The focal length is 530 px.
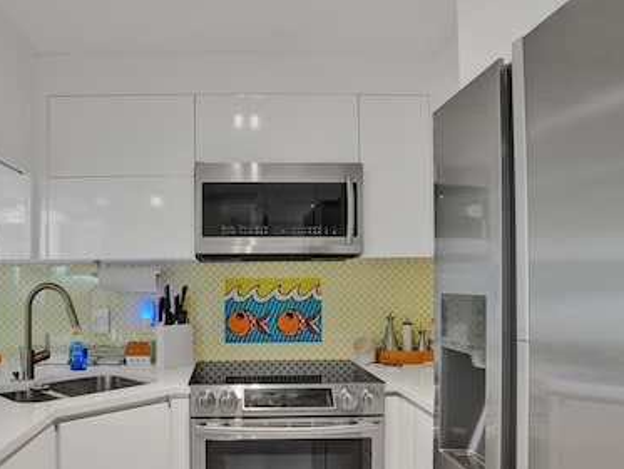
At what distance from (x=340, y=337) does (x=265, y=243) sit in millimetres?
774

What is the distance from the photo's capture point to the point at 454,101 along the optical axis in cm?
127

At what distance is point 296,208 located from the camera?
97.9 inches

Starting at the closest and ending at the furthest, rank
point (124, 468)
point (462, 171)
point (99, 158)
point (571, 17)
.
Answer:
point (571, 17)
point (462, 171)
point (124, 468)
point (99, 158)

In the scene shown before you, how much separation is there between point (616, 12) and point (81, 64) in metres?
2.26

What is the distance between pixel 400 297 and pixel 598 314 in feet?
7.16

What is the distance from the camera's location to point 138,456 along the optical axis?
1937mm

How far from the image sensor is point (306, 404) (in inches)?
86.9

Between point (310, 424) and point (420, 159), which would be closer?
point (310, 424)

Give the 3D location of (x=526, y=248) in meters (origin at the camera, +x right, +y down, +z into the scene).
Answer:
(0.35, 0.03, 0.97)

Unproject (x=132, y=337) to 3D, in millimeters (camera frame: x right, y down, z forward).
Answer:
(-943, 539, 2669)

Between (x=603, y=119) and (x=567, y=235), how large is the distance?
169 mm

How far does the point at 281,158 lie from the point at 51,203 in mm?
1097

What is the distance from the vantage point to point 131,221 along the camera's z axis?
240 centimetres

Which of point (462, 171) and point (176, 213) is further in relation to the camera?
point (176, 213)

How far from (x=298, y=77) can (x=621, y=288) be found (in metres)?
2.06

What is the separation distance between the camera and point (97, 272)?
2.65 m

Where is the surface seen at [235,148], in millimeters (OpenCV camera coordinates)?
(-370, -402, 2511)

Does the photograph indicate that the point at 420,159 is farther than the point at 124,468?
Yes

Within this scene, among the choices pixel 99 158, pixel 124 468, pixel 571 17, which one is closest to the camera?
pixel 571 17

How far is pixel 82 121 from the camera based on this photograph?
2402mm

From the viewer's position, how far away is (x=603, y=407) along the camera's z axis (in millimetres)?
784

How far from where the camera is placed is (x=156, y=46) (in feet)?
7.93
